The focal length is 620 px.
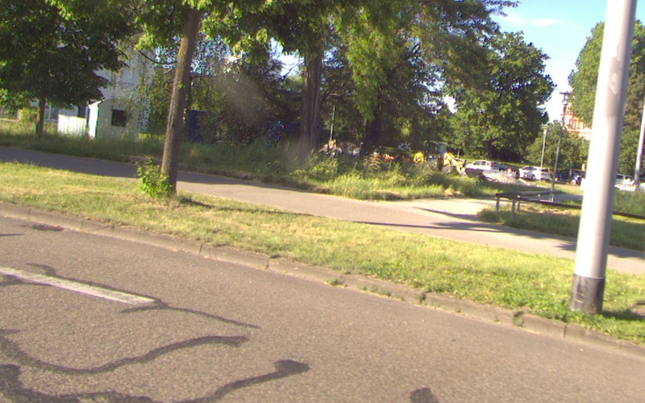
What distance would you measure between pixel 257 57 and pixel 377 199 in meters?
7.79

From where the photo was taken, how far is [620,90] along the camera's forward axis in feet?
20.4

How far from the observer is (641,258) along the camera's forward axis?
12.1 m

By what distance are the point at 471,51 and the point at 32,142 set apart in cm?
1908

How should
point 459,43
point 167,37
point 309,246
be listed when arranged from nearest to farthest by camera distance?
point 309,246 < point 167,37 < point 459,43

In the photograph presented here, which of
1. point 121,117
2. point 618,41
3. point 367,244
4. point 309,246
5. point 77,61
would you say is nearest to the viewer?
point 618,41

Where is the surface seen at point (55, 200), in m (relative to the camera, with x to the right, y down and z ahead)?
(-4.17, -0.03, 10.10)

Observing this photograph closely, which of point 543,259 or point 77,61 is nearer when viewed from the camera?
point 543,259

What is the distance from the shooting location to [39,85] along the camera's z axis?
2131 centimetres

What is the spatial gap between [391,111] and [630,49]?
2525 cm

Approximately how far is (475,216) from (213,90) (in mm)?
13628

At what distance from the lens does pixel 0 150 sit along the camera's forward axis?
1882cm

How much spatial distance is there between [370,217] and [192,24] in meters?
5.32

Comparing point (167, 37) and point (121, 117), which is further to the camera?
point (121, 117)

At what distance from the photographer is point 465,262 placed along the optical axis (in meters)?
8.59

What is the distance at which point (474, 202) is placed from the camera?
20568mm

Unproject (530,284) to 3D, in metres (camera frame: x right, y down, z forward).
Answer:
(2.59, 0.99, 7.59)

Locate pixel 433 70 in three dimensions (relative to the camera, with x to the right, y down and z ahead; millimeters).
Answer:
(4670, -5289, 25348)

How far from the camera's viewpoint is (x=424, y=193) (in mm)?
19603

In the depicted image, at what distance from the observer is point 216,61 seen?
25075mm

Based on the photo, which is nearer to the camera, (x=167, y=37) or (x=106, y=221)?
(x=106, y=221)

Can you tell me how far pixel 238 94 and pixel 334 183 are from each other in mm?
13314

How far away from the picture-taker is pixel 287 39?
35.2 feet
